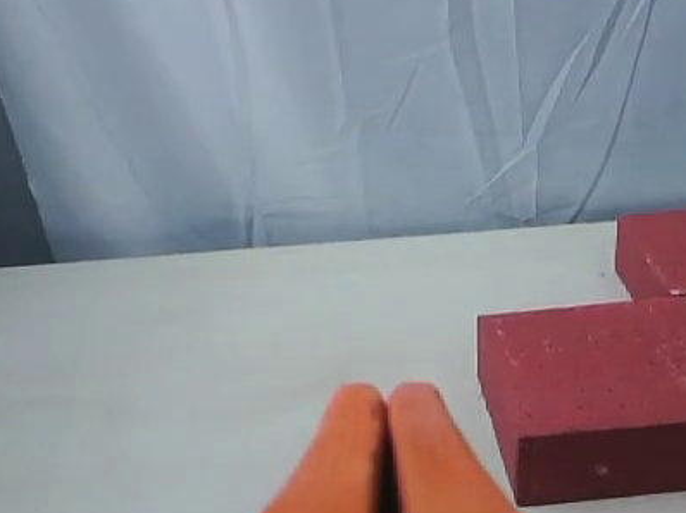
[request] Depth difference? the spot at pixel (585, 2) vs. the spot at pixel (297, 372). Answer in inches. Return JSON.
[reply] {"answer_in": 3.6}
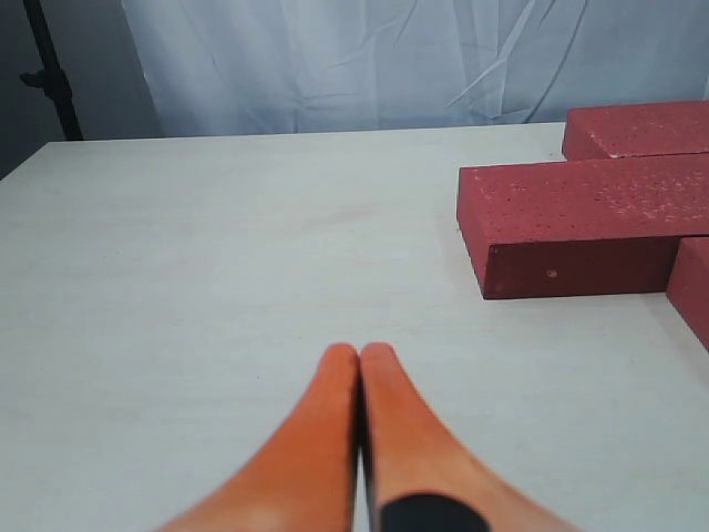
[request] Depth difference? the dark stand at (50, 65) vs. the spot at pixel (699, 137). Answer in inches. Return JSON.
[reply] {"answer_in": 7.0}
